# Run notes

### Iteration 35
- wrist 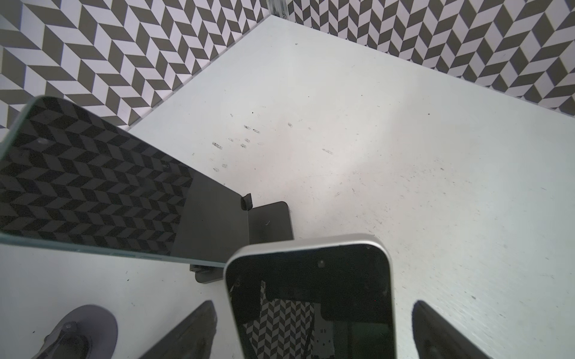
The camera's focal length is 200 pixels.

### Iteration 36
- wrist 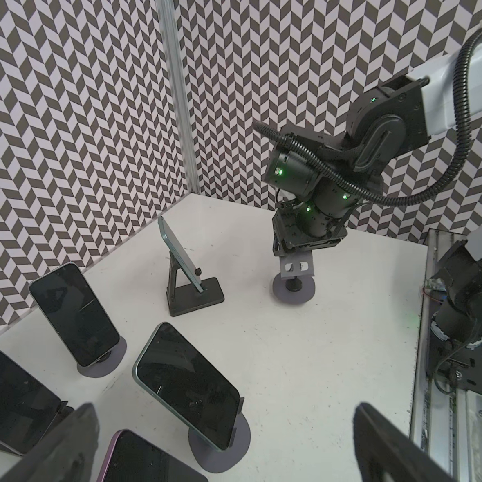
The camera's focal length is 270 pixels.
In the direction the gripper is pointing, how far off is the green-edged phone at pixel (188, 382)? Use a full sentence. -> To be level with the green-edged phone at pixel (188, 382), the gripper must still advance 16.0 cm.
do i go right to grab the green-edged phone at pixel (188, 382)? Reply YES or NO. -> NO.
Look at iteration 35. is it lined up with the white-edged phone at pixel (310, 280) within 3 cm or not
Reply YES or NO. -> YES.
